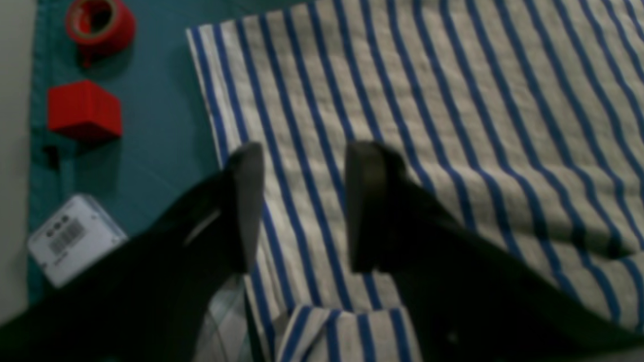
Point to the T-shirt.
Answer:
[455, 96]

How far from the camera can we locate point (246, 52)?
0.746 feet

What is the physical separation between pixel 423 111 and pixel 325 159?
0.073 metres

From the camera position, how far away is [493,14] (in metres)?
0.218

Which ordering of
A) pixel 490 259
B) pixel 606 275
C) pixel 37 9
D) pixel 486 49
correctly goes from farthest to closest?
pixel 37 9 > pixel 486 49 > pixel 606 275 > pixel 490 259

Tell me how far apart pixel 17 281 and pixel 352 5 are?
1.033ft

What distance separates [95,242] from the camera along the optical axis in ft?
0.623

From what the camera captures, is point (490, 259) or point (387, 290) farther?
point (387, 290)

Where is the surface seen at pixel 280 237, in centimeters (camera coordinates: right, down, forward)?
(-2.7, 3.7, 19.6)

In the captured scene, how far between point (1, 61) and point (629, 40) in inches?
18.86

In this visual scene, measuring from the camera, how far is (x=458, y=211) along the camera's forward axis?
0.633ft

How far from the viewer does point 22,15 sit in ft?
0.853

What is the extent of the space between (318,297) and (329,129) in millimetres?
110

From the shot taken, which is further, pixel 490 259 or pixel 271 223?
pixel 271 223

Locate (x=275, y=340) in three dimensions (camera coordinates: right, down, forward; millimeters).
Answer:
(-29, 97, 182)

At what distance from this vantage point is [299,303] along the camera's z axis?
7.40 inches

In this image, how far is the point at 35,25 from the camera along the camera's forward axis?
0.256m

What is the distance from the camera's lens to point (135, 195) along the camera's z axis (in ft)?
0.707

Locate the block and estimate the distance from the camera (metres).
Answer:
(83, 108), 0.198 metres

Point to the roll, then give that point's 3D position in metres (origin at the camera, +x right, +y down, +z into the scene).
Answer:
[99,21], at (-0.182, -0.131, 0.247)
